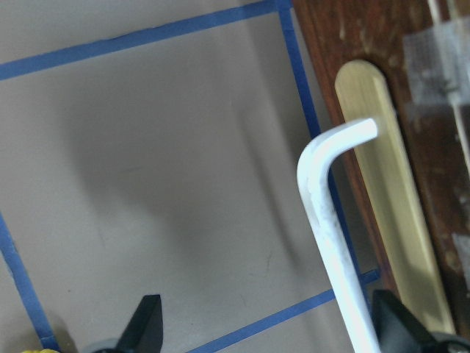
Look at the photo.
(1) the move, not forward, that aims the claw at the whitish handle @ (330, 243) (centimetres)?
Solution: 2.1 cm to the right and 3.9 cm up to line up with the whitish handle @ (330, 243).
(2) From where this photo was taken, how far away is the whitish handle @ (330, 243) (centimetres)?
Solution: The depth is 12.1 cm.
